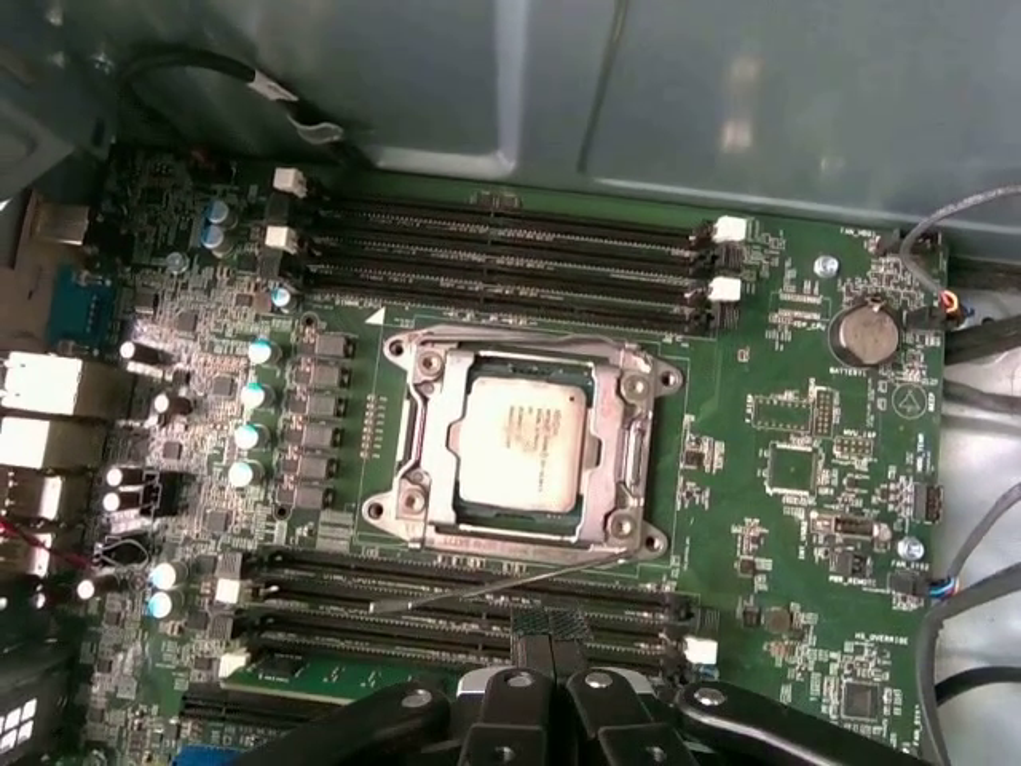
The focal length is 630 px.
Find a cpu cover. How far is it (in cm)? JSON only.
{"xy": [428, 428], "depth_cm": 21.1}
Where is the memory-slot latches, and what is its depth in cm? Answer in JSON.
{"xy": [701, 648], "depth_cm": 19.2}
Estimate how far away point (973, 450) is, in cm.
23.1
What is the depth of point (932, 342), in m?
0.220
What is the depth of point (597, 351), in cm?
21.7
